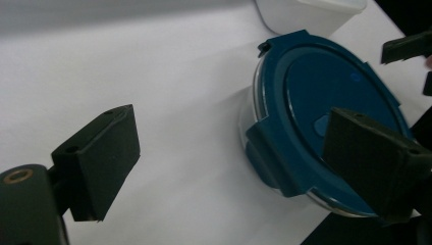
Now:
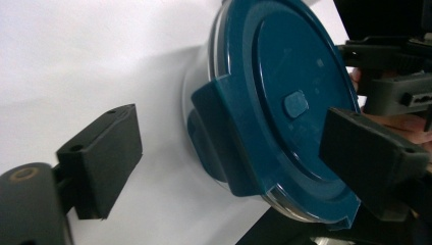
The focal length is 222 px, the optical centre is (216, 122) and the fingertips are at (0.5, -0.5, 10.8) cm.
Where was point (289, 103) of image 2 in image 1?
[319, 126]
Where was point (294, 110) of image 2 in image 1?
[323, 130]
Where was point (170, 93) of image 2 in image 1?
[230, 128]
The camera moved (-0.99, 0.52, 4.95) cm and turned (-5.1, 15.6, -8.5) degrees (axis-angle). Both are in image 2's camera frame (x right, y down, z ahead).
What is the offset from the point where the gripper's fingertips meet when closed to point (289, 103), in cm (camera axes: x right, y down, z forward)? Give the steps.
In image 1: (319, 126)
Lens distortion: small
Corrected for the turn = (319, 126) rotated by (5.1, -15.6, 8.5) degrees = (252, 116)
Parallax in x = 252 − 289 = -37 px
Pixels from centre = 252 − 216 = 36 px
Depth = (focal length × move right − pixels from centre × move ahead) / parallax = (222 × (-0.99) − 36 × 4.95) / (-37) = (-219.78 − 178.2) / (-37) = -397.98 / (-37) = 10.8 cm
Right of the camera = (x − centre x) × depth / focal length = (289 − 216) × 10.8 / 222 = 3.6 cm
Down from the camera = (y − centre y) × depth / focal length = (103 − 122) × 10.8 / 222 = -0.9 cm
From the fingertips = (right, down, depth) − fingertips = (3.6, -0.9, 10.8) − (0.5, -0.5, 10.8) = (3.1, -0.4, 0.0) cm
Would the fingertips close on that exact spot? maybe
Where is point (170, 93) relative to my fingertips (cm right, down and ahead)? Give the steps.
In image 1: (230, 128)
Lens distortion: small
Corrected for the turn = (230, 128) rotated by (5.1, -15.6, 8.5) degrees = (169, 106)
Parallax in y = 106 − 93 = 13 px
Pixels from centre = 106 − 122 = -16 px
Depth = (focal length × move down − pixels from centre × move ahead) / parallax = (222 × 0.52 − (-16) × 4.95) / 13 = (115.44 − (-79.2)) / 13 = 194.64 / 13 = 15.0 cm
Right of the camera = (x − centre x) × depth / focal length = (170 − 216) × 15.0 / 222 = -3.1 cm
Down from the camera = (y − centre y) × depth / focal length = (93 − 122) × 15.0 / 222 = -2.0 cm
From the fingertips = (right, down, depth) − fingertips = (-3.1, -2.0, 15.0) − (0.5, -0.5, 10.8) = (-3.6, -1.5, 4.2) cm
Would the fingertips close on that exact spot? no
